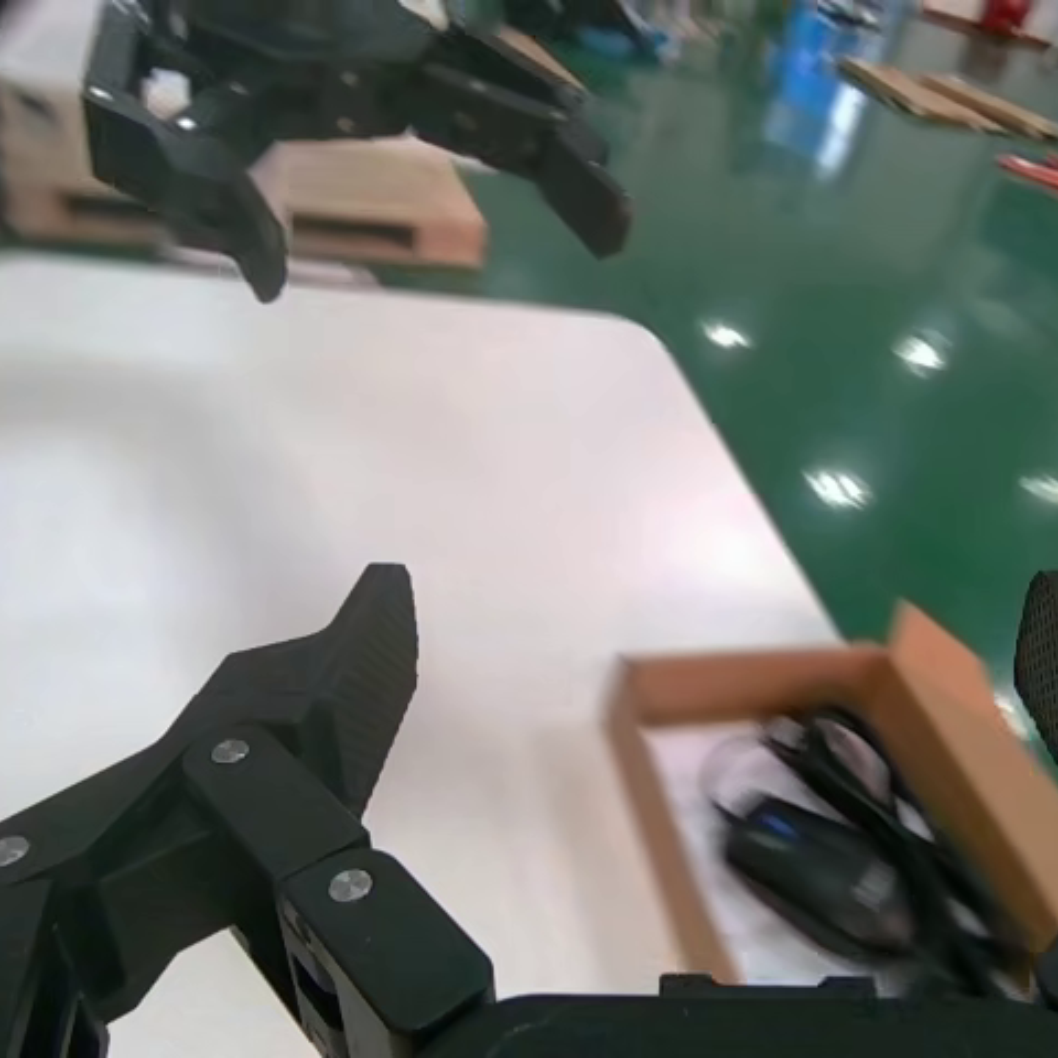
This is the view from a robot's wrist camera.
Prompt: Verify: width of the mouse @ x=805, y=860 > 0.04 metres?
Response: Yes.

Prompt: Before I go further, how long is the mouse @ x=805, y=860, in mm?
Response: 107 millimetres end to end.

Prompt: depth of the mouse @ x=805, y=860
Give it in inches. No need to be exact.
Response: It's about 19 inches away.

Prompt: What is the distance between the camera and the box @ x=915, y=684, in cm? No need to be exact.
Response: Roughly 56 centimetres from the viewpoint.

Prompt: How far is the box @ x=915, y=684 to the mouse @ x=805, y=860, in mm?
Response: I'd say 129 millimetres.

